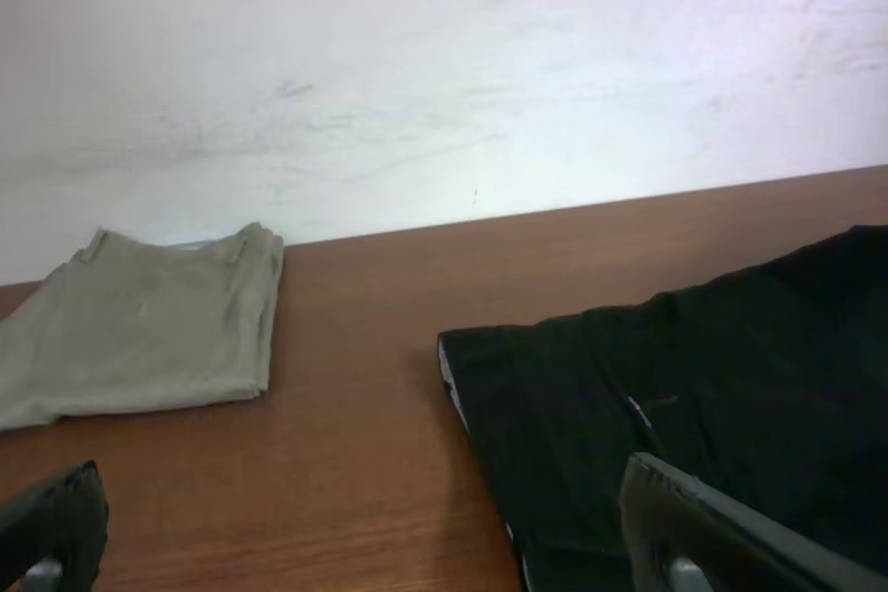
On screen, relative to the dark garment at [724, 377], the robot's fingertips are lower.
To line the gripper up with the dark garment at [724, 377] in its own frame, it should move 23.3 centimetres to the right and 12.6 centimetres down.
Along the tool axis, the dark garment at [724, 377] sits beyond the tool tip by 21.6 centimetres.
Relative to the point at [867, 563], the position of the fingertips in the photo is higher.
